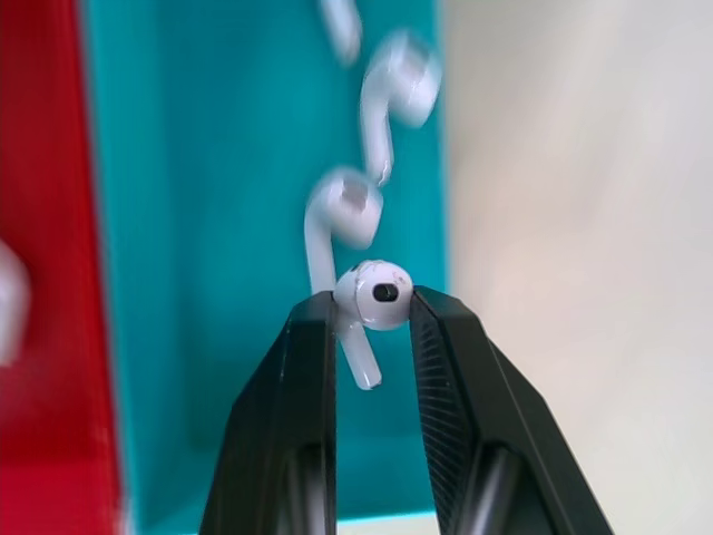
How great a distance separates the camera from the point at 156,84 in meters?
0.11

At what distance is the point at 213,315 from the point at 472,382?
8.3cm

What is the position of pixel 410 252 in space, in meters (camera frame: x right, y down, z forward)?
(0.018, -0.004, 0.131)

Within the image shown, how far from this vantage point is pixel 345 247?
0.13m

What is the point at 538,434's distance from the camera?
0.200ft

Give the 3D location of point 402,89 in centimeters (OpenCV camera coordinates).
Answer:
(1.5, -5.1, 12.6)

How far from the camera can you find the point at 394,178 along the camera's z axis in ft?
0.43

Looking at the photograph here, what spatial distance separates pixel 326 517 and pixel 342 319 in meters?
0.05

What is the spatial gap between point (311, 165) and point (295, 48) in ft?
0.12

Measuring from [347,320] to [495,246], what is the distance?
6.4 centimetres

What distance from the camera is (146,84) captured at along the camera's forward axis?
108mm

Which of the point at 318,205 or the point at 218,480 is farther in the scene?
the point at 318,205

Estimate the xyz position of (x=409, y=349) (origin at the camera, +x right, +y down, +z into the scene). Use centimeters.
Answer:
(1.7, 2.4, 12.6)

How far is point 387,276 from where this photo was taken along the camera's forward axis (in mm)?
95

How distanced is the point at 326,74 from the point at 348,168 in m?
0.03

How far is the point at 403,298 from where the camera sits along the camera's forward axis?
3.74 inches

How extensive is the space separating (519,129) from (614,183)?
0.04 meters

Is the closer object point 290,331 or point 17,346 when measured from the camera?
point 290,331

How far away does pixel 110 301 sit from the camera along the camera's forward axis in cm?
9.2

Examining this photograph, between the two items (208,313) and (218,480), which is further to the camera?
(208,313)

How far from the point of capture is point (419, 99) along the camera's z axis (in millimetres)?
127
